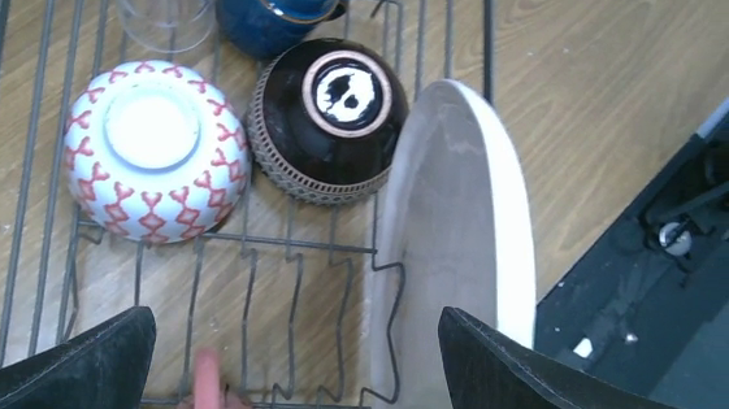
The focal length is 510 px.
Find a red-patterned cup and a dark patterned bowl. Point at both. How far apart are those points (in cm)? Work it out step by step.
Red-patterned cup: pixel (155, 140), depth ≈ 27.7 cm
Dark patterned bowl: pixel (329, 108), depth ≈ 29.6 cm
Gap in the image plane ≈ 9.8 cm
Depth gap = 29.6 − 27.7 = 1.9 cm
Straight-line distance = √(gap in the image plane² + depth gap²) = √(9.8² + 1.9²) = 10.0 cm
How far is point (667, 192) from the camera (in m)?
0.440
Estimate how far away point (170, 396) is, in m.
0.342
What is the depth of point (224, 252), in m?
0.359
